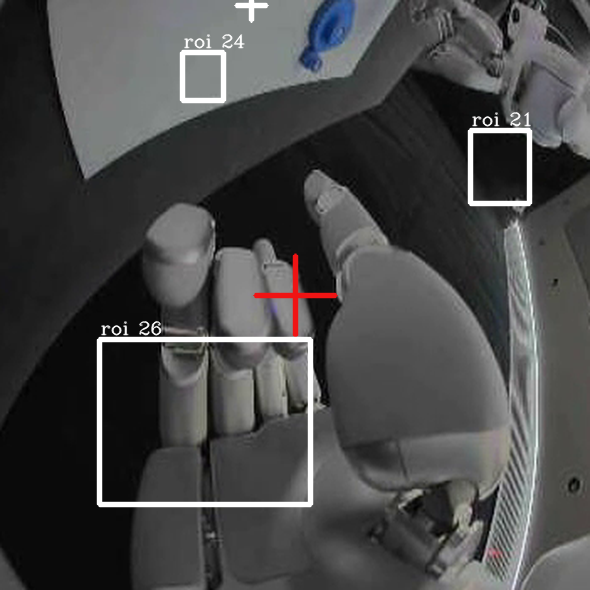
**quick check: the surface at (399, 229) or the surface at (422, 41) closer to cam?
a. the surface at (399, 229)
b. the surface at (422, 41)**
b

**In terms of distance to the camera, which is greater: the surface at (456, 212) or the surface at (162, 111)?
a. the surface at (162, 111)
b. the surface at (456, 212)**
b

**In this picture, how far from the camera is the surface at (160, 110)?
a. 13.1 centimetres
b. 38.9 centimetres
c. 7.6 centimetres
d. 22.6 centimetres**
a

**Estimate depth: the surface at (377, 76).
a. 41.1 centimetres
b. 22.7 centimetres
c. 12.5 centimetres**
a

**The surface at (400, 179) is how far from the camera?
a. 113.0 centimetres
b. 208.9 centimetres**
a

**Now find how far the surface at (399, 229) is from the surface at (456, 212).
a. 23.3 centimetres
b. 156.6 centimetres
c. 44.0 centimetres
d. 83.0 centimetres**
d

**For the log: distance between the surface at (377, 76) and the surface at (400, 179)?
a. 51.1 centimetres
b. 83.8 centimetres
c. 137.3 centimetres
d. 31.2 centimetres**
b

